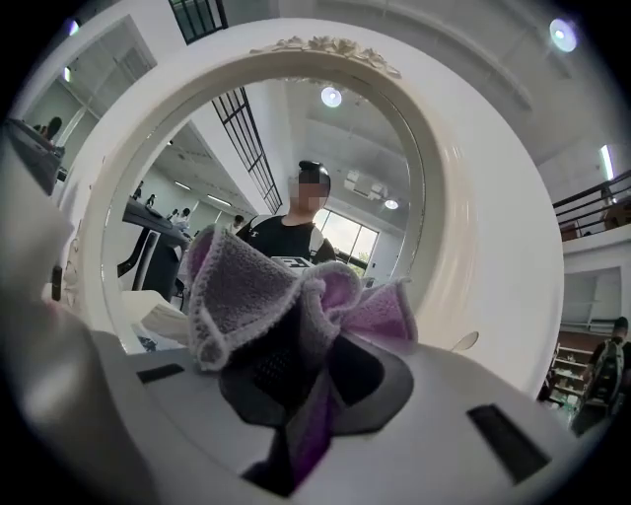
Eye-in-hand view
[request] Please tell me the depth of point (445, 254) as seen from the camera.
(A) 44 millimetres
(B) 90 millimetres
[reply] B
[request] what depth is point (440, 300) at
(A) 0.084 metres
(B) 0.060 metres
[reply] A
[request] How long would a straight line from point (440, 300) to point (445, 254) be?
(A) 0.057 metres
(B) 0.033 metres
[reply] B
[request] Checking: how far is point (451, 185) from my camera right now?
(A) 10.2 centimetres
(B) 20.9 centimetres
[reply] A
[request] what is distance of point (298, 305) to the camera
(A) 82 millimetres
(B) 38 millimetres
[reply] A
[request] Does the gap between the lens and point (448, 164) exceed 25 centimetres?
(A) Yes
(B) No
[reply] B
